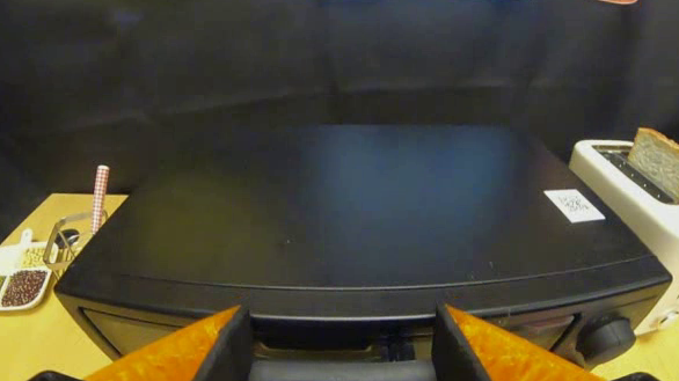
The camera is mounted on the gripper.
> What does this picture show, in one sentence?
A gripper's view of a black countertop appliance on a light wood-coloured surface, with a white toaster off to one side and a dish of small pieces off to the other.
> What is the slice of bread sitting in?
The bread is in the white toaster.
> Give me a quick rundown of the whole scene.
A black oven-like appliance with a flat top fills the middle of the view, with a dark backdrop behind it. A white toaster with bread in it is on the right, and a divided white dish of small bean-like or grain-like pieces is on the left. The gripper's orange-and-black fingers reach in from the bottom.
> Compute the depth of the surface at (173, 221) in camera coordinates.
From where the picture was taken, the surface at (173, 221) is about 197 mm away.
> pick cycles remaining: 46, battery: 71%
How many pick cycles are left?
46 pick cycles
